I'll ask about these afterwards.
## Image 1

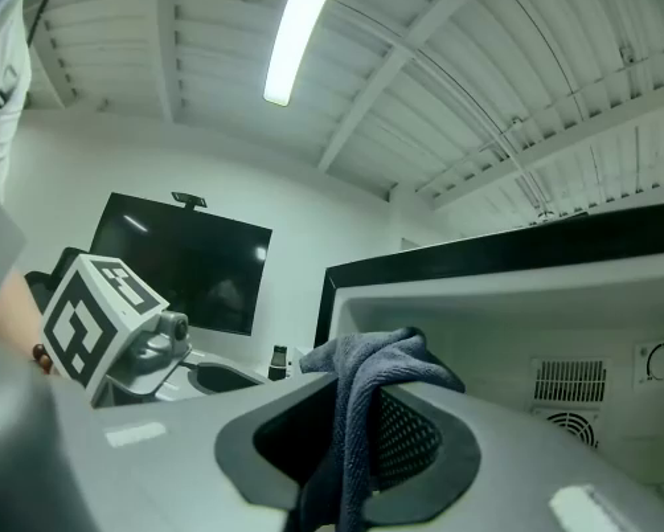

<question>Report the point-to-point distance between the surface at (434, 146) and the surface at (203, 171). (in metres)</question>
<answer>2.22 m.</answer>
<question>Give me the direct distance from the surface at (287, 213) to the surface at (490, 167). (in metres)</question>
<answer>2.19 m.</answer>
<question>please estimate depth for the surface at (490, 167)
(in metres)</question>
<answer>1.66 m.</answer>
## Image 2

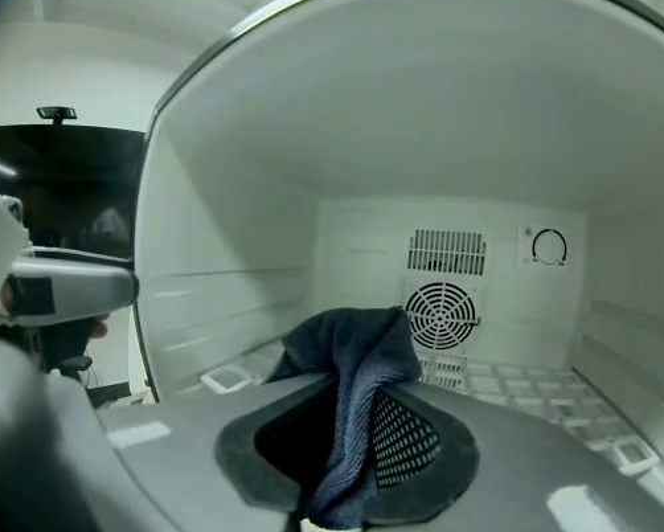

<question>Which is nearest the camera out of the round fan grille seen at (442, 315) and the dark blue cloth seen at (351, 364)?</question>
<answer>The dark blue cloth.</answer>
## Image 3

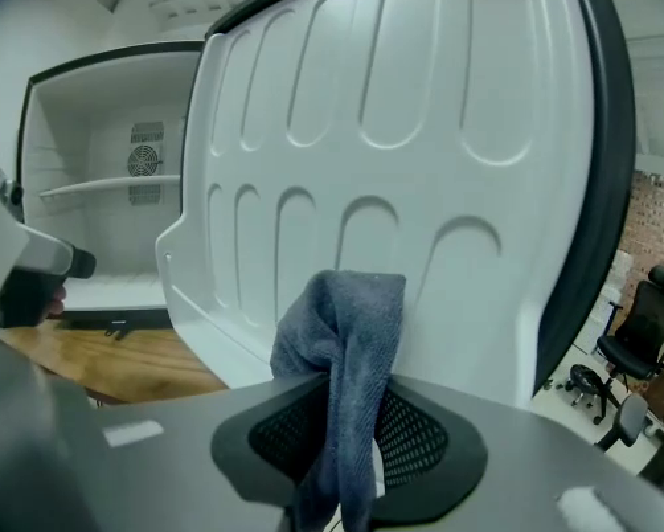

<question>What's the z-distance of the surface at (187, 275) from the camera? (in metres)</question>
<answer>0.23 m.</answer>
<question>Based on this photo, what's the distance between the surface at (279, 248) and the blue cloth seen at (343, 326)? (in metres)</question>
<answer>0.10 m.</answer>
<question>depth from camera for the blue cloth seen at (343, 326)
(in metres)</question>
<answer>0.09 m.</answer>
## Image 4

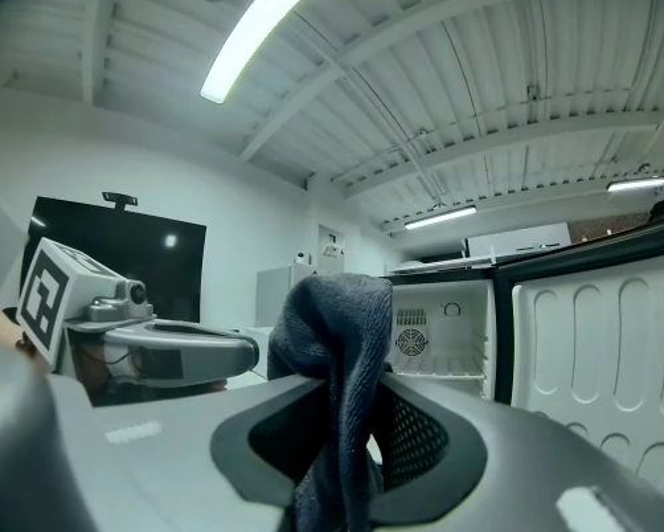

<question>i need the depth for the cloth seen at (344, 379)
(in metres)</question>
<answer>0.09 m.</answer>
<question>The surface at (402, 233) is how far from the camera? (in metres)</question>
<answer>4.17 m.</answer>
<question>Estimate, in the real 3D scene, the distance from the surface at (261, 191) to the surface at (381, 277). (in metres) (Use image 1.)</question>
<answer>1.94 m.</answer>
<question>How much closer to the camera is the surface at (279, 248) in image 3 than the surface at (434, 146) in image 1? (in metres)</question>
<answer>1.52 m.</answer>
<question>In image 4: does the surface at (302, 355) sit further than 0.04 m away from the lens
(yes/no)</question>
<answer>Yes.</answer>
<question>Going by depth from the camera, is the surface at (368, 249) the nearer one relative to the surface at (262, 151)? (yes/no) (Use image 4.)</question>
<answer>No.</answer>
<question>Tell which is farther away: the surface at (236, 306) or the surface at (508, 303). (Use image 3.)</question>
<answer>The surface at (236, 306).</answer>
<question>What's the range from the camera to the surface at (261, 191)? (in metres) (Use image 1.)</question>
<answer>1.80 m.</answer>
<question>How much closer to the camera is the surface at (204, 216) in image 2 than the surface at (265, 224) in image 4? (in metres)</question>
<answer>2.00 m.</answer>
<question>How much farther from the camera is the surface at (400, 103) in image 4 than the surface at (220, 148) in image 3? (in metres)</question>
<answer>1.31 m.</answer>
